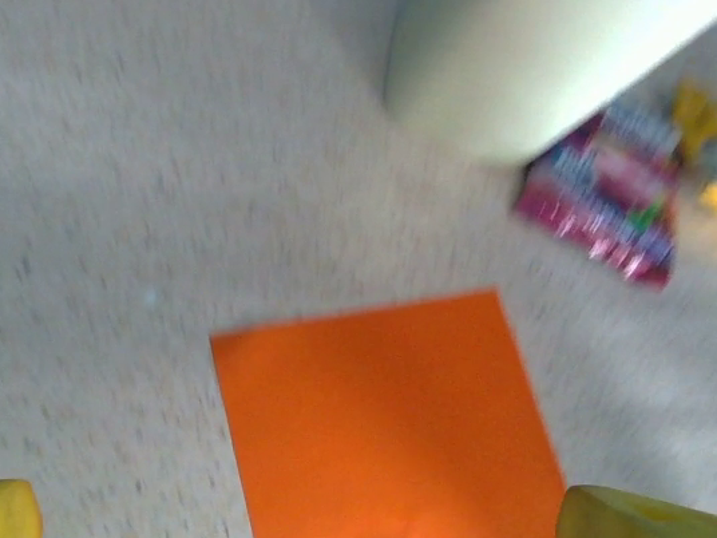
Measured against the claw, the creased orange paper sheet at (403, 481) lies right.
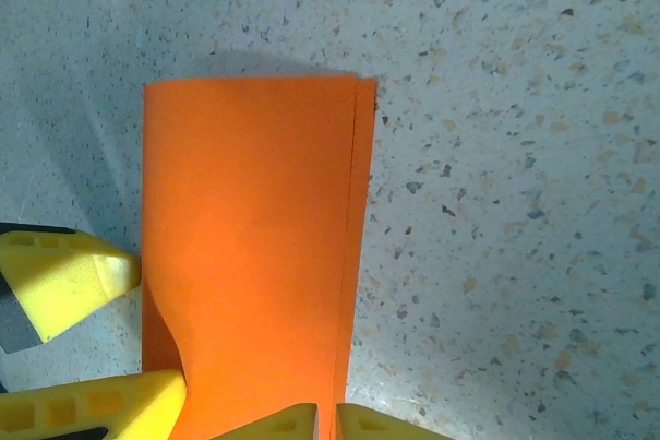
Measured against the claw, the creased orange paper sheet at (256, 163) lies left.
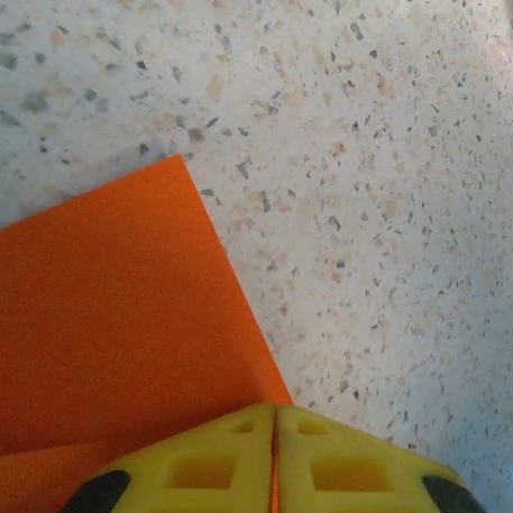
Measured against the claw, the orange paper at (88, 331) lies left.
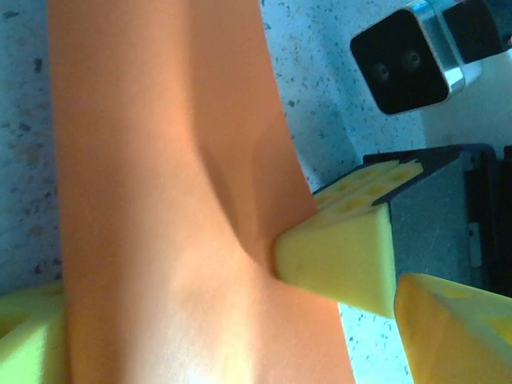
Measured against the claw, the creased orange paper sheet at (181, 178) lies left.
